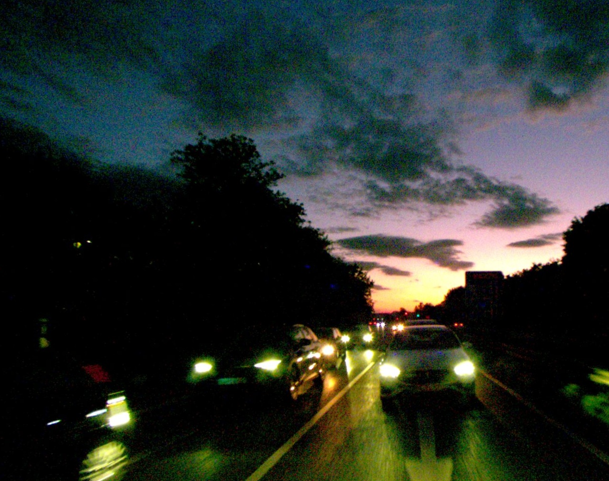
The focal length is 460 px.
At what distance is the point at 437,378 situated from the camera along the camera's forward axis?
7558 mm

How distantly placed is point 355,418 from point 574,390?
375 cm

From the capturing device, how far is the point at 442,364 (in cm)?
791

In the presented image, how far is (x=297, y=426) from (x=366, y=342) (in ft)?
70.5

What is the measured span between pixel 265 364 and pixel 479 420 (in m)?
4.13

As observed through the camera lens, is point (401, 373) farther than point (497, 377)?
No

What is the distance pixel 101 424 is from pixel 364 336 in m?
25.0

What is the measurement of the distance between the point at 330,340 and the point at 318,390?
238 inches

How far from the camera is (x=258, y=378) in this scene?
842 cm

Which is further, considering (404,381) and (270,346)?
(270,346)

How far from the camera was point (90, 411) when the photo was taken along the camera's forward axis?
4.37m

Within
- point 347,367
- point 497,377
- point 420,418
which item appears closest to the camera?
point 420,418

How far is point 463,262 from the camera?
29.3 meters

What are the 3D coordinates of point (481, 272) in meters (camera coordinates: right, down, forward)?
(11.65, 1.87, 29.02)

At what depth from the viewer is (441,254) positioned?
29.7 metres

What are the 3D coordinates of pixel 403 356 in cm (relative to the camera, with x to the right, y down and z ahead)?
(192, 227, 876)

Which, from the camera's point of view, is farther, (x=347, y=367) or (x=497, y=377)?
(x=347, y=367)

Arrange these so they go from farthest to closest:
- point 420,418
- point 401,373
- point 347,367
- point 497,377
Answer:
point 347,367 > point 497,377 > point 401,373 > point 420,418

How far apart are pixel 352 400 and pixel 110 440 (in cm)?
594

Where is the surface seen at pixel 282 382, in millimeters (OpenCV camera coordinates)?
(-445, 2640, 8604)

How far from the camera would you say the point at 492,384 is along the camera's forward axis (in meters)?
10.2

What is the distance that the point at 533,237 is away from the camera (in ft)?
42.9

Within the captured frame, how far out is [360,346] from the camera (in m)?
28.3
